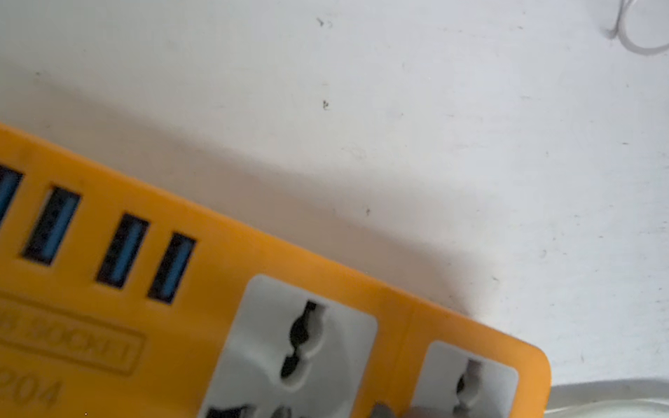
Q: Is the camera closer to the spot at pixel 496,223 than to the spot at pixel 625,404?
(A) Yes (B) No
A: (A) Yes
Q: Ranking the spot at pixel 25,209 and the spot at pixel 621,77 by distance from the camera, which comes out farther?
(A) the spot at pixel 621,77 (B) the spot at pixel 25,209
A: (A) the spot at pixel 621,77
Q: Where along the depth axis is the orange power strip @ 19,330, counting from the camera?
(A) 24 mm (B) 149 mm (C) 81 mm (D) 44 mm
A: (C) 81 mm
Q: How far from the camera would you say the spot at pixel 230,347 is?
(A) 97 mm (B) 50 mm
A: (A) 97 mm
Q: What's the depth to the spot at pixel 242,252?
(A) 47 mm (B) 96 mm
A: (B) 96 mm
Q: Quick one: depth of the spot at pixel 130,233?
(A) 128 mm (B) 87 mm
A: (B) 87 mm
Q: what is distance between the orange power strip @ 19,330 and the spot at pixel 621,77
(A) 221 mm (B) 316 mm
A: (A) 221 mm
